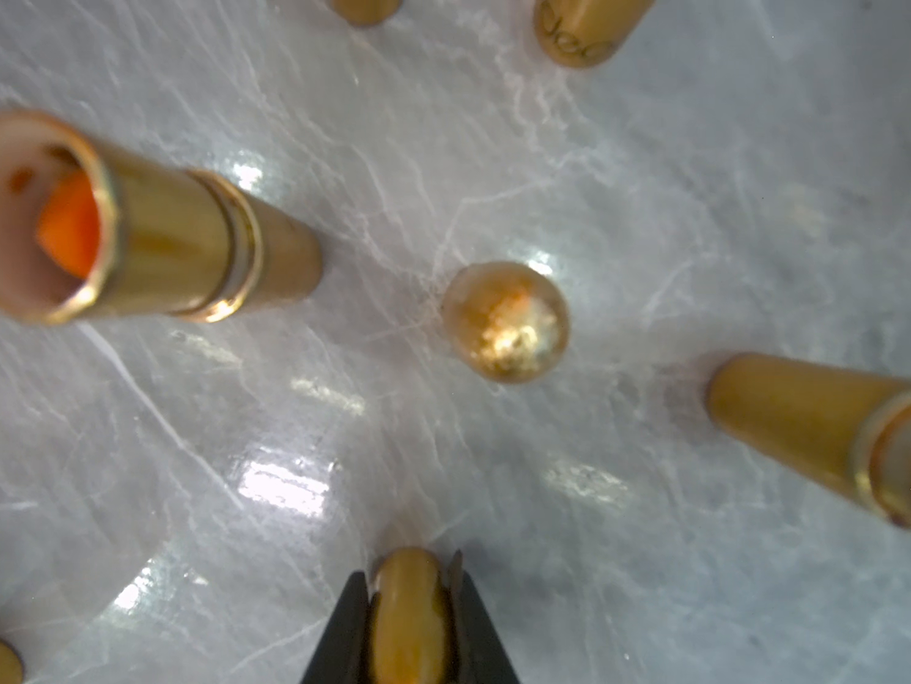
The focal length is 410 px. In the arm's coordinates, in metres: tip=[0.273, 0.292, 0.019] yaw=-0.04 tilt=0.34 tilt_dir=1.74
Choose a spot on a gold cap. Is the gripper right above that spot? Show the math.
Gold cap: pixel (410, 635)
Spot straight below the gripper: (412, 593)
Error right in the picture: about 0.000 m
Error up in the picture: about 0.004 m
Picture right, in the arm's axes = (cos(yaw), sin(yaw)) = (cos(-0.04), sin(-0.04)) = (0.999, -0.040)
Picture up, in the arm's axes = (-sin(yaw), cos(yaw)) = (0.040, 0.999)
Move = error right * picture right + error up * picture up = 0.000 * (0.999, -0.040) + 0.004 * (0.040, 0.999) = (0.000, 0.004) m
New position = tip + move = (0.273, 0.292) + (0.000, 0.004) = (0.273, 0.296) m
Length of the move = sqrt(0.000^2 + 0.004^2) = 0.004 m
Lined up (within 0.02 m)? 0.004 < 0.02, so yes
